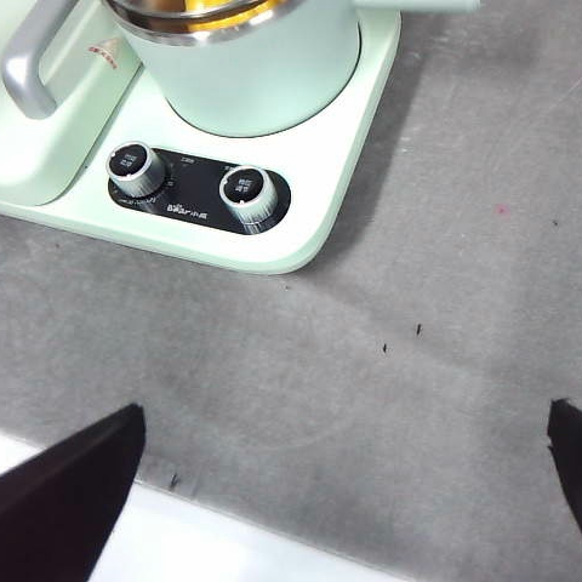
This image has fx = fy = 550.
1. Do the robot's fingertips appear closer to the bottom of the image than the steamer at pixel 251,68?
Yes
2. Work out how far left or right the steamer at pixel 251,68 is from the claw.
5.8 centimeters left
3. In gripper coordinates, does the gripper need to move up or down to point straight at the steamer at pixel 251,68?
Up
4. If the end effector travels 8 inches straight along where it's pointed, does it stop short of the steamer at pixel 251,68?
Yes
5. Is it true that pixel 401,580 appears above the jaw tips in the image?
No
